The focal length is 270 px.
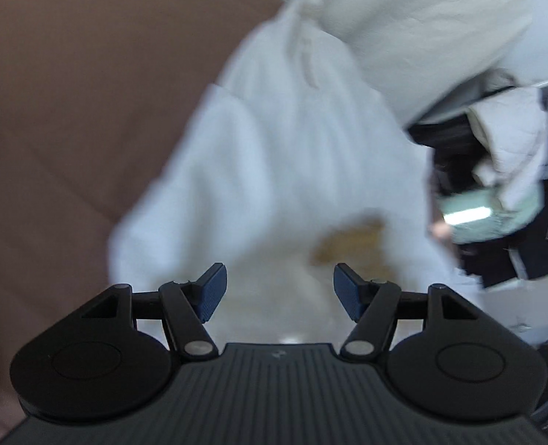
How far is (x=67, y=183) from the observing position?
14.4 cm

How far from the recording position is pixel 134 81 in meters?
0.18

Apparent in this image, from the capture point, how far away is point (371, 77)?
0.63 m

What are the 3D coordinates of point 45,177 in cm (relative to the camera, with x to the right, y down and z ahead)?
(-15.3, -3.0, 13.3)

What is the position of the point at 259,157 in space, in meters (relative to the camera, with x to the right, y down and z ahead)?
(-0.013, -0.061, 0.254)

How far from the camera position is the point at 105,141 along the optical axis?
16.6cm

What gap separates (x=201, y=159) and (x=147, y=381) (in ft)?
0.61

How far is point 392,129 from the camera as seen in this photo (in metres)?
0.54

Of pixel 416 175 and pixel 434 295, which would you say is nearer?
pixel 434 295

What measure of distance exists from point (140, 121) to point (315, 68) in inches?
11.20

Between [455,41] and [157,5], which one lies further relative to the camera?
[455,41]

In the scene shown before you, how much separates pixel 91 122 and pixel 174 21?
0.491 ft

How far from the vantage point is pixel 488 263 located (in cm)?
131.7

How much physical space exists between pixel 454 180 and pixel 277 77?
3.404 ft

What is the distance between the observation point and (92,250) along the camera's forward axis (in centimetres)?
15.4

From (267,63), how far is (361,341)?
31.8 centimetres

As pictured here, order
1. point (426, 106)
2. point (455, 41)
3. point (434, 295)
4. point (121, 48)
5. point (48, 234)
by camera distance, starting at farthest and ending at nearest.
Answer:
point (426, 106), point (455, 41), point (121, 48), point (48, 234), point (434, 295)

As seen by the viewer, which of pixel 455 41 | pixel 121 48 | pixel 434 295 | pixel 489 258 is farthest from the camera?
pixel 489 258

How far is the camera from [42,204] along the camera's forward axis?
0.13 meters

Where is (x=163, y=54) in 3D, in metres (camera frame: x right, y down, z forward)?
(-0.103, -0.155, 0.204)

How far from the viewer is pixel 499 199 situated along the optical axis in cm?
78.7

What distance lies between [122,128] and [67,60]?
0.277ft

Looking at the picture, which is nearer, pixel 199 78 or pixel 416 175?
pixel 199 78
